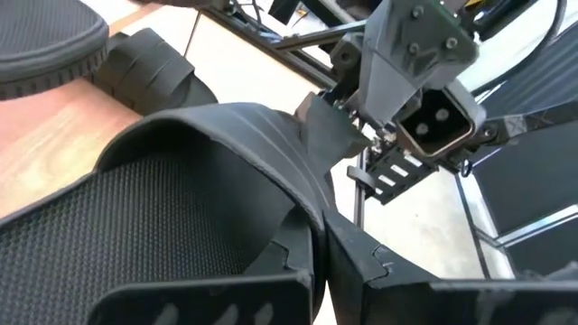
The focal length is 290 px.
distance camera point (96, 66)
15.1 centimeters
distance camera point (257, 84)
51.7 centimeters
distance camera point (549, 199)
224.5 centimeters
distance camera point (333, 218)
9.3 centimeters
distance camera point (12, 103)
28.3 centimeters
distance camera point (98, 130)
31.1 centimeters
